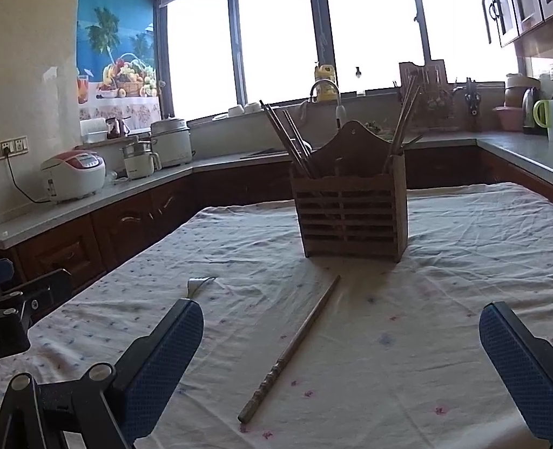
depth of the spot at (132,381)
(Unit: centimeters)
around 7.2cm

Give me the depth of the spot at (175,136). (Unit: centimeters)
around 200.1cm

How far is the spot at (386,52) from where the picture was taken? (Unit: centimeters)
around 185.4cm

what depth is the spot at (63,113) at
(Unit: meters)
around 1.507m

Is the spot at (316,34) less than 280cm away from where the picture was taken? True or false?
true

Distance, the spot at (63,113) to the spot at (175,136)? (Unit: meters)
around 0.751m

